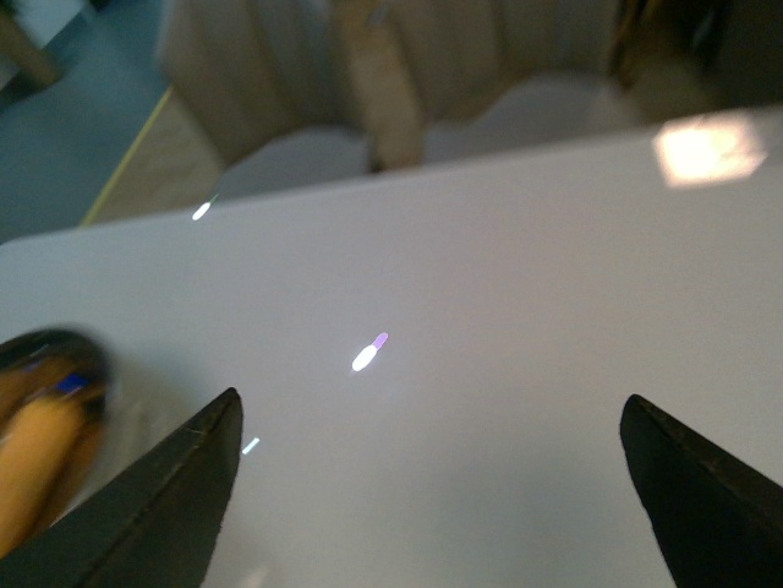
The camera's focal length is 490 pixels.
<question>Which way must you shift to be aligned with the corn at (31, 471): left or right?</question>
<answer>left</answer>
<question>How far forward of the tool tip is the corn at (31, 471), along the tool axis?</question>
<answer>~20.0 centimetres</answer>
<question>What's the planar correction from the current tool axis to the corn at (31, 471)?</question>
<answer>left: 31.0 centimetres / down: 25.6 centimetres</answer>
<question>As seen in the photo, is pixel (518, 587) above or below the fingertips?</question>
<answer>below</answer>
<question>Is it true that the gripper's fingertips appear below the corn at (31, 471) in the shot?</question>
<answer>no</answer>
